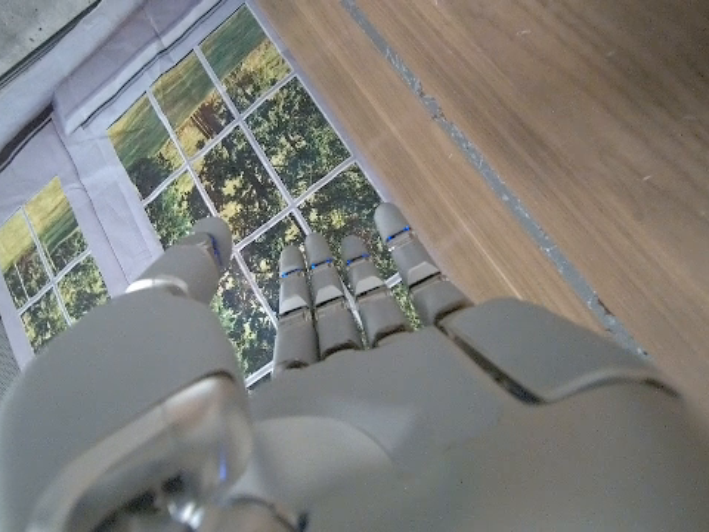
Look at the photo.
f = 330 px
### Of the surface at (68, 281) and the wooden bench at (575, 133), is the latter farther from the camera? True or false?
False

### Is the surface at (666, 343) or is the surface at (384, 124) the farther one from the camera?
The surface at (384, 124)

### Tell me the distance from the viewpoint to the surface at (615, 274).
Roughly 220 millimeters

### I need to know: is the surface at (98, 173) nearer the camera than the surface at (578, 43) is? True or false?
False

### Distance of the surface at (306, 157) from the lens?
Roughly 584 millimeters

